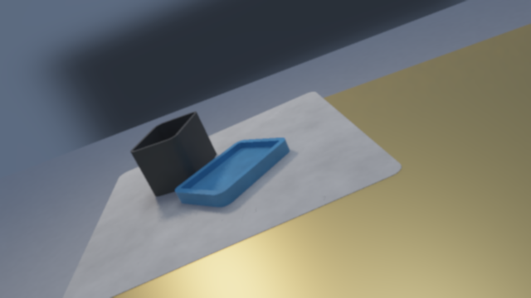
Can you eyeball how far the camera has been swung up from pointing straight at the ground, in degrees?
~70°
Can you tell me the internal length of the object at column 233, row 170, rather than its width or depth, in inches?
~5 inches
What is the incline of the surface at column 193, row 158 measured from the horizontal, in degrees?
~89°
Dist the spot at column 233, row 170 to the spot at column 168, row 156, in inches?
~4 inches
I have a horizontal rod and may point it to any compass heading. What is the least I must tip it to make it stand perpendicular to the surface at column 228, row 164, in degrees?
~89°
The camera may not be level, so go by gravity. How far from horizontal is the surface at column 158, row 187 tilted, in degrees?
~90°
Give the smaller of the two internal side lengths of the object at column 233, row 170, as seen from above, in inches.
~3 inches
